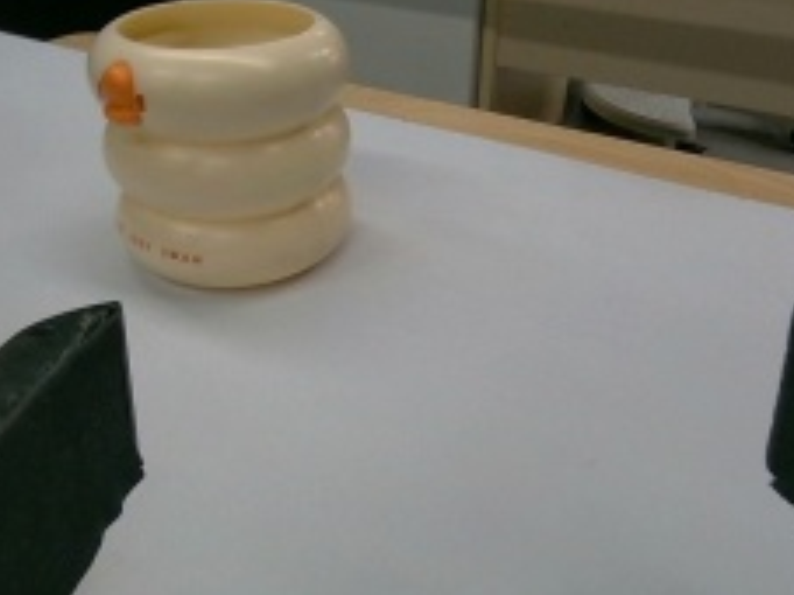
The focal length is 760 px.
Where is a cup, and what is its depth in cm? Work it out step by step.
Position in the image: (222, 138)
Edge pixels: (103, 143), (348, 143)
Size in pixels = 348 - 103 = 245 px
Actual size ≈ 9.6 cm
Depth = focal length · actual size / size in pixels = 760 · 9.6 / 245 = 29.8 cm
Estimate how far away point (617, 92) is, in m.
1.945
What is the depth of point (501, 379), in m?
0.272
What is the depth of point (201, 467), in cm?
23.6
